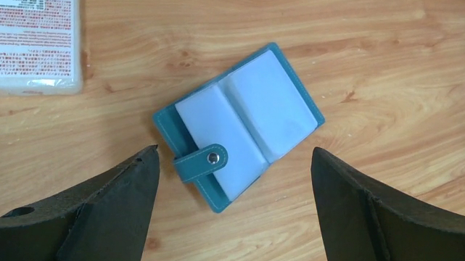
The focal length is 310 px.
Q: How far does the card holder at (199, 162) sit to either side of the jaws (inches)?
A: 1.2 to the left
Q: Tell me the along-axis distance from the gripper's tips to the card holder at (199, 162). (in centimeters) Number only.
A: 5.1
